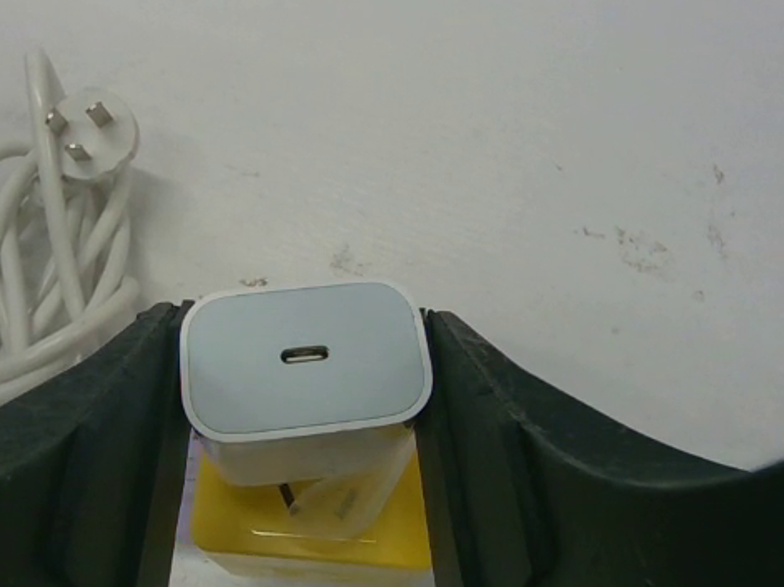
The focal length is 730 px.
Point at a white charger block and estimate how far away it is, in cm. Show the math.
Pixel: (305, 358)
Endpoints: (182, 393), (431, 373)
Size in the image = sqrt((431 - 182)^2 + (393 - 373)^2) = 250 px
True size: about 4.1 cm
Distance = focal length * true size / size in the image = 730 * 4.1 / 250 = 12.0 cm
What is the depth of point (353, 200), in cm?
31.3
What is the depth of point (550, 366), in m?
0.277
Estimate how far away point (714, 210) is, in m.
0.307
